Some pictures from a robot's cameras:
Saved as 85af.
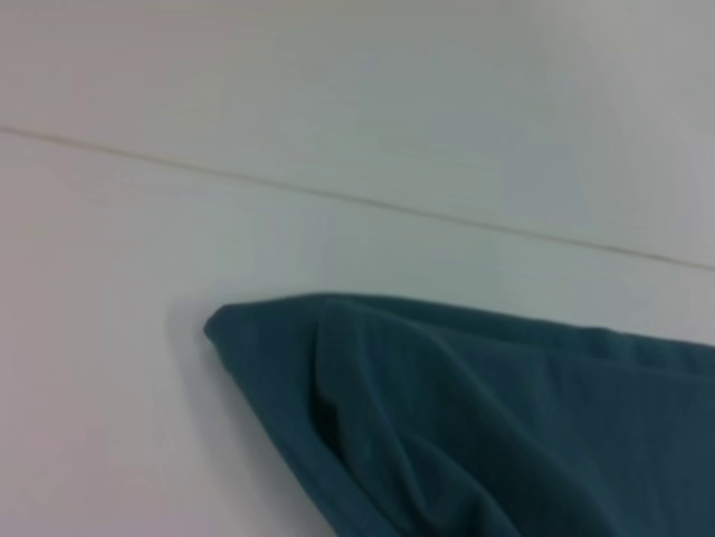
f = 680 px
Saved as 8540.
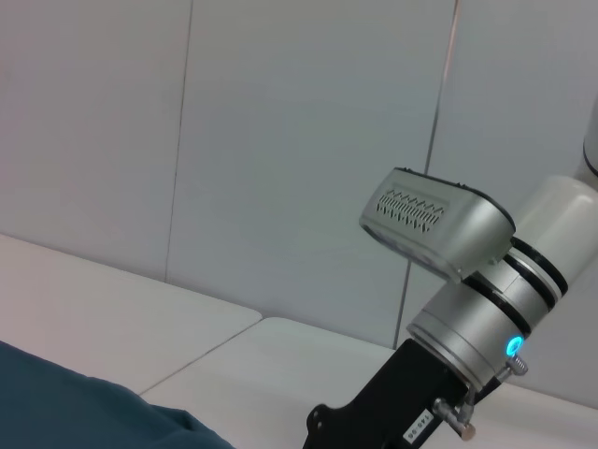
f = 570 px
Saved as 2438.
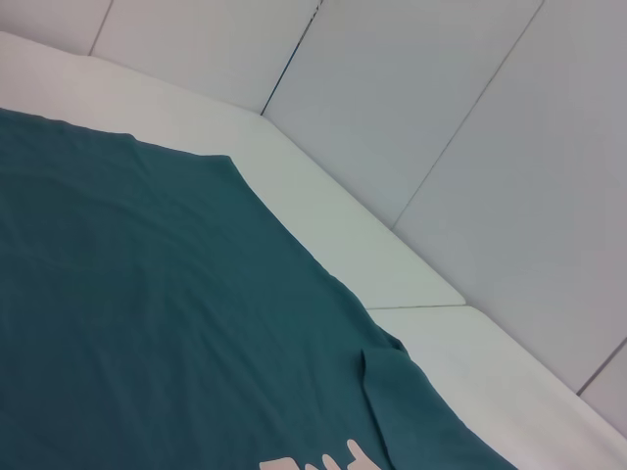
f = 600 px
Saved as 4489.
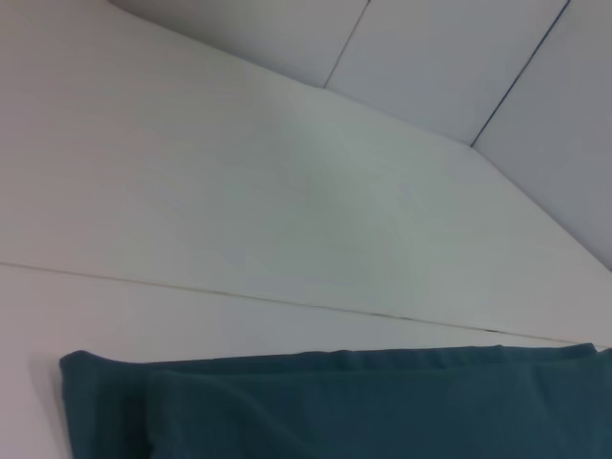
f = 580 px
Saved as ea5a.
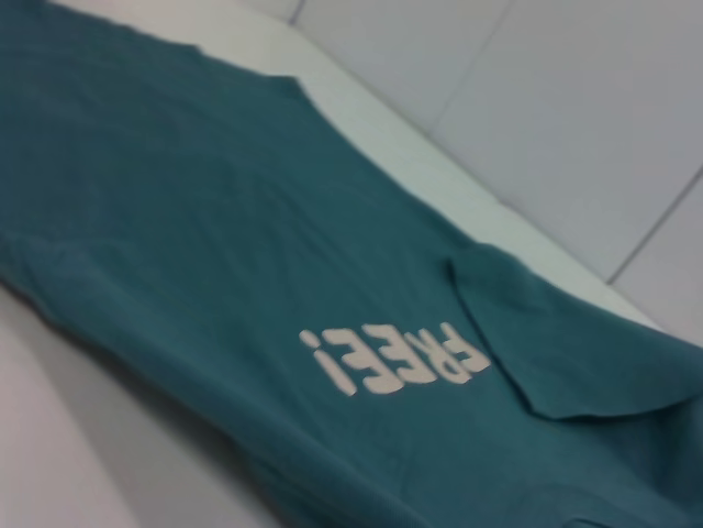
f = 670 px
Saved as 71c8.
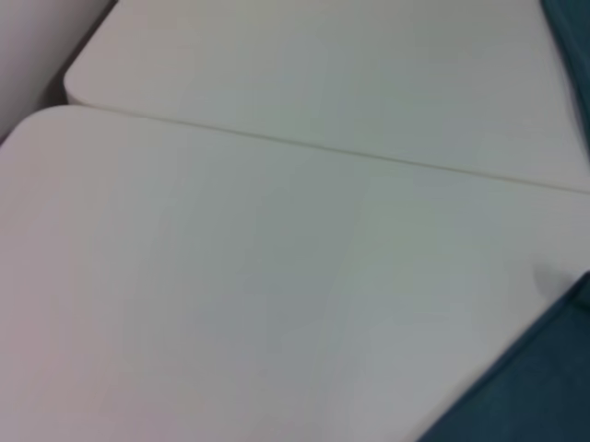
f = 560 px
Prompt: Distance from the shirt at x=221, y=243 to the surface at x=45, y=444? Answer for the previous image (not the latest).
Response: ~8.0in

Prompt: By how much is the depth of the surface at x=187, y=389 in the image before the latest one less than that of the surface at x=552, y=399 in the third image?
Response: 19.3in

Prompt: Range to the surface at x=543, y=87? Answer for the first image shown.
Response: ~19.5in

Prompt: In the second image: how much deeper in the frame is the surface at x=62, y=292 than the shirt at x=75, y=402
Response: ~11.3in

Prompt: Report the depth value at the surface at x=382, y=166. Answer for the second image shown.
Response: ~30.4in

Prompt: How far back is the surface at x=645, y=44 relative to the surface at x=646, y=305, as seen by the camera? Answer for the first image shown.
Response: ~11.2in

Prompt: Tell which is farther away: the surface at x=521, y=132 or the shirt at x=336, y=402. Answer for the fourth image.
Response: The surface at x=521, y=132

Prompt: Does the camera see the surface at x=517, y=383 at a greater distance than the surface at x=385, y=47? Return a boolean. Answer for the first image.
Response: False

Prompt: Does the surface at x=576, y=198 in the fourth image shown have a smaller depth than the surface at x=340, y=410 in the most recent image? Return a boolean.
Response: False

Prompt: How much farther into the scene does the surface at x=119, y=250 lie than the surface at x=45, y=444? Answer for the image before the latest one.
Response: ~4.8in

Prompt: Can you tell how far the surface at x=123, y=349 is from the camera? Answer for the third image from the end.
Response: ~12.5in

